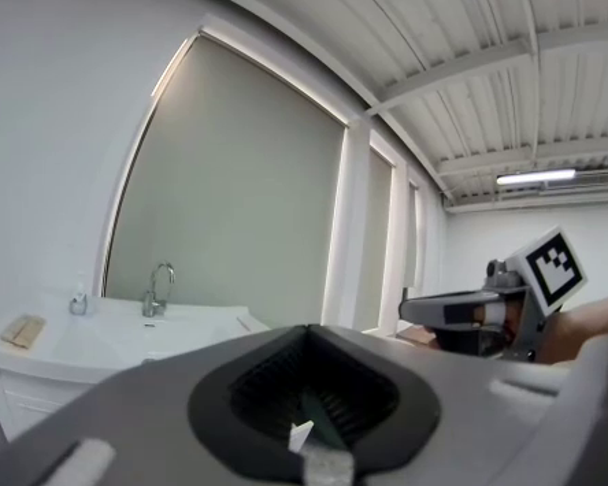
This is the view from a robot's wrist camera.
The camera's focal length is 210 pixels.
- Which is nearest the camera out of the sink near (121, 330) and the spot at (456, 281)?
- The sink near (121, 330).
- Say the depth of the spot at (353, 86). Answer in m.
- About 1.52m.
- Any idea how far the spot at (486, 177) is from the sink near (121, 330)? Answer in m.
- About 4.71m.
- Give me the depth of the spot at (125, 173). Answer in m.
- About 0.79m.
- What depth does the camera see the spot at (486, 177) at? Answer in m.
- About 2.82m.
- Camera distance of the spot at (337, 163)? Answer in m.
- About 1.83m.
- For the spot at (460, 123) and the spot at (232, 259), whose distance to the camera is larger?
- The spot at (460, 123).
